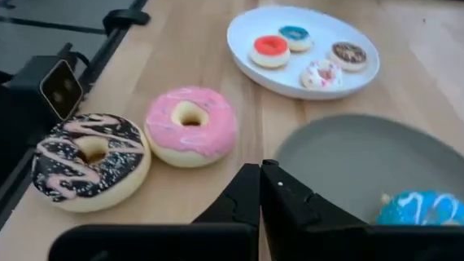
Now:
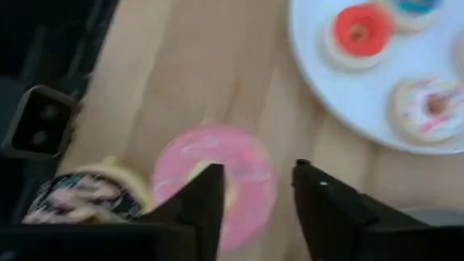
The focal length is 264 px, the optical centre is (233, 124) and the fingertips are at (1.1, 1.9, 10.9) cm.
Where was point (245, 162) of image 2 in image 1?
[211, 99]
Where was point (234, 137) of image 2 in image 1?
[202, 88]
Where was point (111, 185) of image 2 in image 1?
[113, 118]
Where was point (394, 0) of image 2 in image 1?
[285, 36]
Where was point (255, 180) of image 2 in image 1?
[220, 107]
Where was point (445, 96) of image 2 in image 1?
[327, 70]
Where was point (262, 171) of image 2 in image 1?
[224, 104]
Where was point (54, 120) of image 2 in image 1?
[70, 91]
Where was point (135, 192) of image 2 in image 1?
[131, 122]
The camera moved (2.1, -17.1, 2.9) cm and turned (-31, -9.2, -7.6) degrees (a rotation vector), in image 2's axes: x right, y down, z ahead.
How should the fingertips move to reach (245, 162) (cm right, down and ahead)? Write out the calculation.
Match in image 1: (211, 99)
Lens distortion: small
Without the rotation = (211, 99) rotated by (31, 9.2, 7.6) degrees = (270, -71)
Disparity in y = -71 − 162 = -233 px
Pixels from centre = -71 − 124 = -195 px
Depth = (focal length × move down − pixels from centre × move ahead) ÷ disparity = (264 × (-17.1) − (-195) × 2.9) ÷ (-233) = (-4514.4 − (-565.5)) ÷ (-233) = -3948.9 ÷ (-233) = 16.9 cm
Right of the camera = (x − centre x) × depth ÷ focal length = (245 − 233) × 16.9 ÷ 264 = 0.8 cm
Down from the camera = (y − centre y) × depth ÷ focal length = (162 − 124) × 16.9 ÷ 264 = 2.4 cm
From the fingertips = (right, down, depth) − fingertips = (0.8, 2.4, 16.9) − (1.1, 1.9, 10.9) = (-0.3, 0.5, 6.0) cm
Between the fingers? no
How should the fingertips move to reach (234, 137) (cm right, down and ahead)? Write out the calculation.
Match in image 1: (202, 88)
Lens distortion: small
Without the rotation = (202, 88) rotated by (31, 9.2, 7.6) degrees = (261, -89)
Disparity in y = -89 − 137 = -226 px
Pixels from centre = -89 − 124 = -213 px
Depth = (focal length × move down − pixels from centre × move ahead) ÷ disparity = (264 × (-17.1) − (-213) × 2.9) ÷ (-226) = (-4514.4 − (-617.7)) ÷ (-226) = -3896.7 ÷ (-226) = 17.2 cm
Right of the camera = (x − centre x) × depth ÷ focal length = (234 − 233) × 17.2 ÷ 264 = 0.1 cm
Down from the camera = (y − centre y) × depth ÷ focal length = (137 − 124) × 17.2 ÷ 264 = 0.8 cm
From the fingertips = (right, down, depth) − fingertips = (0.1, 0.8, 17.2) − (1.1, 1.9, 10.9) = (-1.0, -1.1, 6.3) cm
Between the fingers? no
